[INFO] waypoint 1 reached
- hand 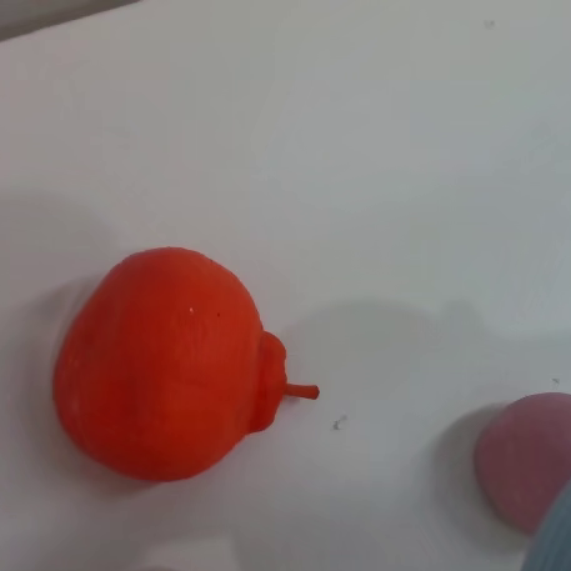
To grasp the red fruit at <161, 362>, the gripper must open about 7.9 centimeters.
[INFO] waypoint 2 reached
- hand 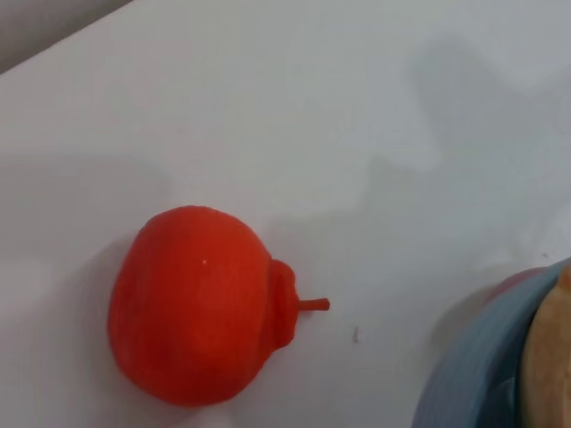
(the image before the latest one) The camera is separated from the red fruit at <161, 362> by 24.8 centimeters.
